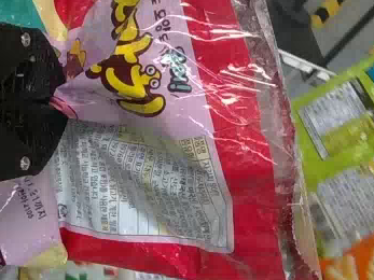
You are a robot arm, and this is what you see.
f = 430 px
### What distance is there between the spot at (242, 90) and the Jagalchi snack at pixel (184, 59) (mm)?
23 millimetres

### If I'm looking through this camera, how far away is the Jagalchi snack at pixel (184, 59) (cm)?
15.1 centimetres

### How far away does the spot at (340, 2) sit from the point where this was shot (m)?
2.951 metres

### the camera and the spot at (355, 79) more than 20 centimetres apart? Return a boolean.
True

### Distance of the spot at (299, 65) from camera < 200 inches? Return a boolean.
True

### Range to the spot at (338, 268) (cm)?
33.3 centimetres

